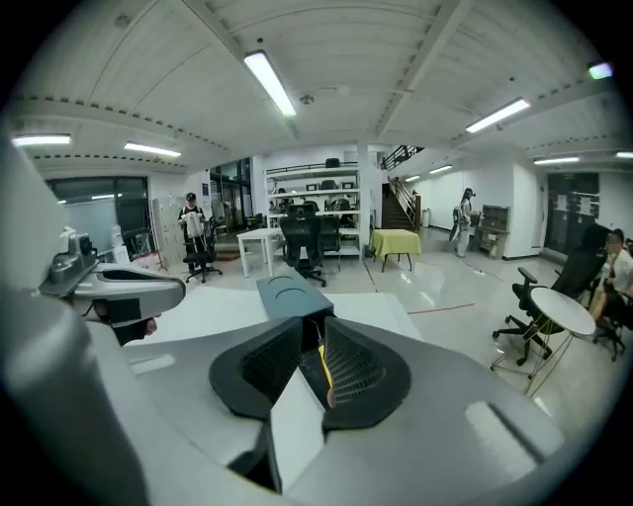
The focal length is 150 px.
When you look at this photo, can you tell me which of the two, the teal container at pixel (292, 295) or the table at pixel (217, 300), is positioned farther away from the camera that took it? -> table
between the spot at (255, 258) and the spot at (359, 281) which is further from camera -> spot at (255, 258)
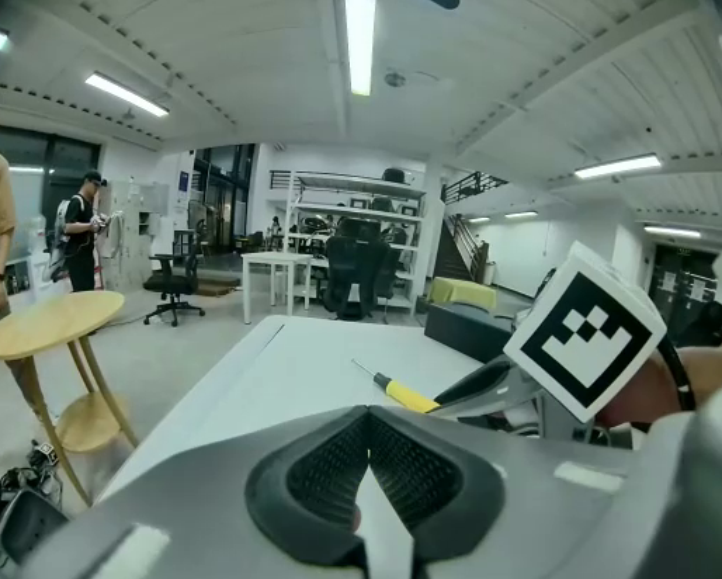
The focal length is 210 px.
When you look at this photo, can you tell me which of the two, the spot at (377, 115) or the screwdriver at pixel (405, 394), is positioned farther away from the camera that took it? -> spot at (377, 115)
between the spot at (503, 249) and the spot at (517, 144) which is further from camera -> spot at (503, 249)
